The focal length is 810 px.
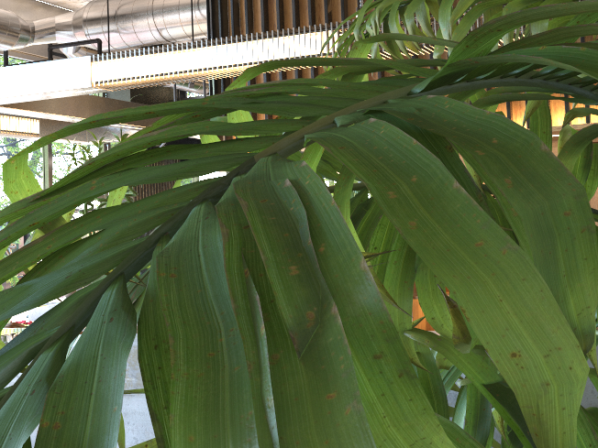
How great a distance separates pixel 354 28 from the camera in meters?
1.93

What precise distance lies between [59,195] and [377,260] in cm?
65

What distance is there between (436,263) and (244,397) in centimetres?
9

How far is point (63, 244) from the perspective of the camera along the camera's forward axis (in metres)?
0.48

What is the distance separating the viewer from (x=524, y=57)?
1.50 feet

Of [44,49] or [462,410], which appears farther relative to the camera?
[44,49]

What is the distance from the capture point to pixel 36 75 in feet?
13.4

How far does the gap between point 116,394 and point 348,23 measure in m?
3.14

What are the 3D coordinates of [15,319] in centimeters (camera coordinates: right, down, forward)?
(-184, 62, 581)

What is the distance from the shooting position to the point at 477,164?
0.46 m

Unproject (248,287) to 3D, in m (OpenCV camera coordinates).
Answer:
(-0.02, 0.02, 0.33)

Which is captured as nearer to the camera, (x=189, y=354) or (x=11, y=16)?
(x=189, y=354)

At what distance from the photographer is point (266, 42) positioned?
3533mm

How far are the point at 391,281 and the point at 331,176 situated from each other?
259mm

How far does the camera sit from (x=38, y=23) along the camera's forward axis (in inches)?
343

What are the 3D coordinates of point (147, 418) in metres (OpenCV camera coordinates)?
(-0.55, 0.72, 3.25)

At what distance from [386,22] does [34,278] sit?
188 centimetres

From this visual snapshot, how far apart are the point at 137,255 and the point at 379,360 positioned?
0.56 feet

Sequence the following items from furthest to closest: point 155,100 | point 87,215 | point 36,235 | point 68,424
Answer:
point 155,100
point 36,235
point 87,215
point 68,424

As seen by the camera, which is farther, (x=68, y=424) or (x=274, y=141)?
(x=274, y=141)

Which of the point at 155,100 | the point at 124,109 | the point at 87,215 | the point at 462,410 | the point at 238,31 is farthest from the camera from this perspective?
the point at 155,100

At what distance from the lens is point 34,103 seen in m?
4.65

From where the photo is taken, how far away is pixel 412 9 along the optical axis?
68.4 inches
